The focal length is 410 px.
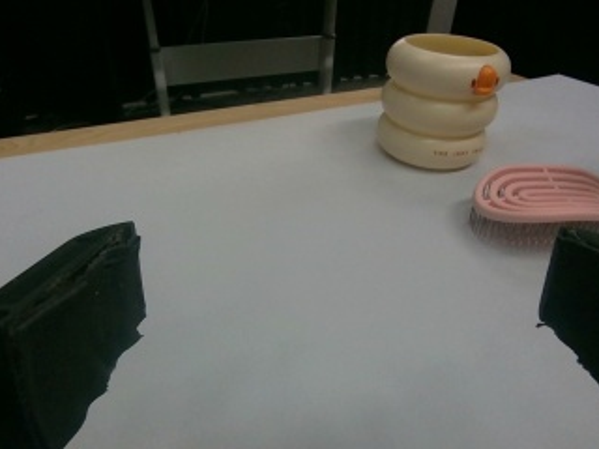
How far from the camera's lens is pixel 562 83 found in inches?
23.47

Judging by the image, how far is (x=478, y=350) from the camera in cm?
21.3

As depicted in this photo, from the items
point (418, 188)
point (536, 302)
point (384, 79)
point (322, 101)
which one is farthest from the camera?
point (384, 79)

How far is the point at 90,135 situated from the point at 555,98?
0.58 metres

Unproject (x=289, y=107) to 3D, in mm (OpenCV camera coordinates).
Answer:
(-13, -154, 536)

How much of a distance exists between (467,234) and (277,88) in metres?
2.05

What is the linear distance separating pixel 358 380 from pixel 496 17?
52.76 inches

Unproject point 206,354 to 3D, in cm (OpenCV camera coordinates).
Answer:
(-4.7, 6.6, 20.6)

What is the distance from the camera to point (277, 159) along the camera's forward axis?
374 millimetres

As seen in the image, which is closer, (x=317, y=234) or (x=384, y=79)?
(x=317, y=234)

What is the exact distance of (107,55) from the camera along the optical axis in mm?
1465

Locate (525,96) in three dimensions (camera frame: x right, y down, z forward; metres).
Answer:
(0.307, -0.174, 0.546)

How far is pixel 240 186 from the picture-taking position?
336mm

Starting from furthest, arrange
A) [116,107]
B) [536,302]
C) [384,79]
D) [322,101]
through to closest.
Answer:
[384,79] > [116,107] > [322,101] > [536,302]

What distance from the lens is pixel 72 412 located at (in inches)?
2.58

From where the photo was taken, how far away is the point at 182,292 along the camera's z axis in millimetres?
238

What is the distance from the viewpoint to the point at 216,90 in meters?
2.11

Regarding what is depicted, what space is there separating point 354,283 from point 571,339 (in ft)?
0.55

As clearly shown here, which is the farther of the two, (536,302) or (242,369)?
(536,302)

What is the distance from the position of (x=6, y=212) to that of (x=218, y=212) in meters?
0.15

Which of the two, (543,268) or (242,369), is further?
(543,268)

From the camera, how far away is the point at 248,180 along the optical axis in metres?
0.34

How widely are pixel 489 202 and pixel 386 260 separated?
8.6 centimetres

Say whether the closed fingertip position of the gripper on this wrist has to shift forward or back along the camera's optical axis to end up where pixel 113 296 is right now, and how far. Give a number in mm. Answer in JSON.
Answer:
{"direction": "back", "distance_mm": 38}

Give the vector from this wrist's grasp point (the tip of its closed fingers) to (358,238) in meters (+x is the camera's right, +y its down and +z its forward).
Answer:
(0.031, 0.002, 0.172)

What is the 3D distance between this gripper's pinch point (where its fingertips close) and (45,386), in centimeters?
7.4

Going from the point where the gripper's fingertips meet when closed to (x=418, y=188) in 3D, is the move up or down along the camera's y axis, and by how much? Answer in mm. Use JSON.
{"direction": "up", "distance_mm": 39}
